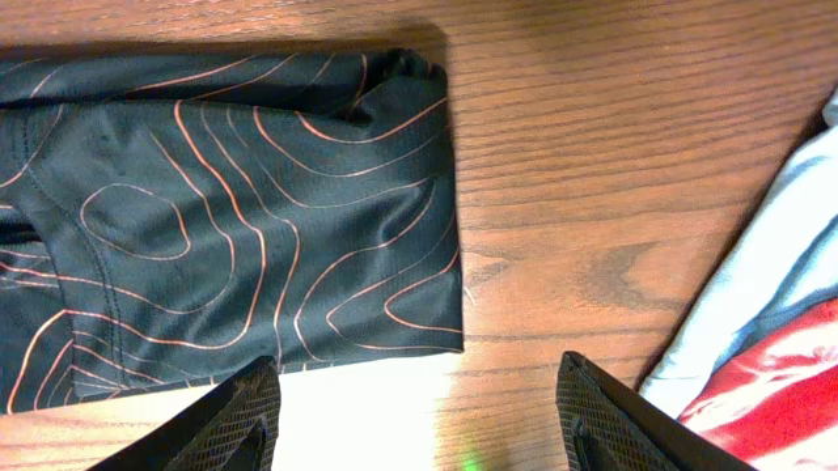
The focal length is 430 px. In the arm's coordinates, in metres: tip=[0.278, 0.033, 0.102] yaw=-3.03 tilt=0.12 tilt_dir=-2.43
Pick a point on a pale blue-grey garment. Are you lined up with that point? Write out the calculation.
Pale blue-grey garment: at (775, 276)
Spot straight below the gripper: (391, 222)
Offset right in the image ≈ 0.204 m
Offset up in the image ≈ -0.035 m
Image right, in the arm's axes = (cos(yaw), sin(yaw)) = (cos(-3.03), sin(-3.03)) = (-0.994, -0.111)
Image up, in the arm's axes = (-sin(yaw), cos(yaw)) = (0.111, -0.994)
Move = offset right × image right + offset up × image up = 0.204 × (-0.994, -0.111) + (-0.035) × (0.111, -0.994) = (-0.207, 0.012) m
Goal = tip + move = (0.278, 0.033) + (-0.207, 0.012) = (0.071, 0.045) m
Distance to move = √((-0.207)² + 0.012²) = 0.207 m
Lined up (within 0.02 m)? 0.207 ≥ 0.02, so no
